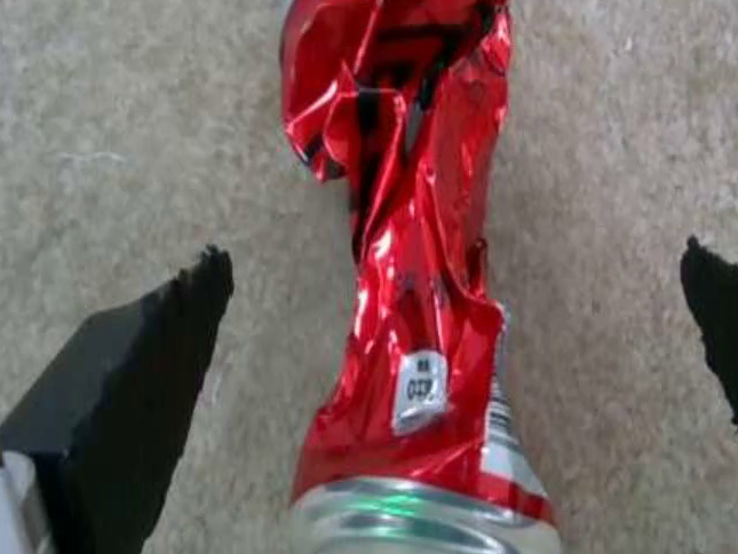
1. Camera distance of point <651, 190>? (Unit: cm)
About 14.4 cm.
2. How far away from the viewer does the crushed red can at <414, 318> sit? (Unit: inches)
About 4.2 in.
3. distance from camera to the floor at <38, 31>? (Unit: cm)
About 21.5 cm.
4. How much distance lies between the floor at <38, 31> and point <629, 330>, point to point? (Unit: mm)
About 218 mm.
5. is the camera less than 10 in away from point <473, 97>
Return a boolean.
True
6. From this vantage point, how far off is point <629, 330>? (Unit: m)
About 0.136 m.
